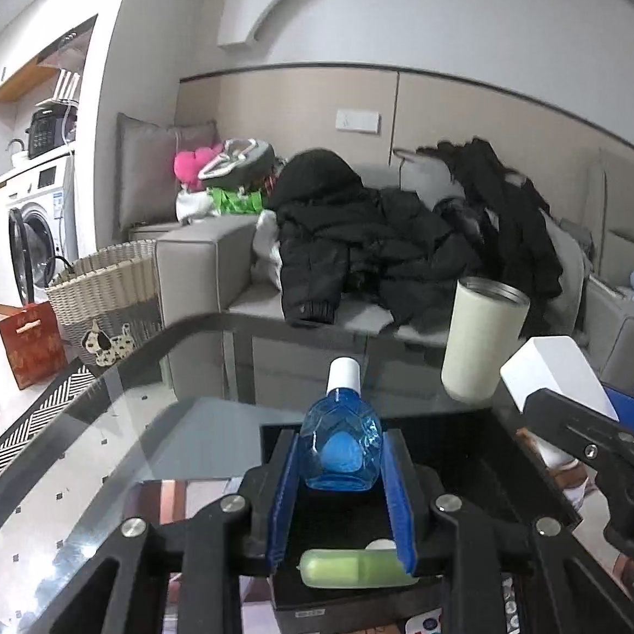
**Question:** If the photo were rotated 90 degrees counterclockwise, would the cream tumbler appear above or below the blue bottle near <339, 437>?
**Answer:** above

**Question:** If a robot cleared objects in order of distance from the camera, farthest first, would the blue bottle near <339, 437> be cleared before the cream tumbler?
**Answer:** no

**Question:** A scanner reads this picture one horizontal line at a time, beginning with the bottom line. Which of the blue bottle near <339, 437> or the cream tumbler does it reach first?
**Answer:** the blue bottle

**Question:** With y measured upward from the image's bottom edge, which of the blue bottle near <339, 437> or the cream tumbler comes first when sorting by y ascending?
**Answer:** the blue bottle

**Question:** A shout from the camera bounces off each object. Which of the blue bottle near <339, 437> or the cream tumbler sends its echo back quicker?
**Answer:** the blue bottle

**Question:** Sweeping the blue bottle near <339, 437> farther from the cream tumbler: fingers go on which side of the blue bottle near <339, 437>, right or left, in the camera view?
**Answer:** right

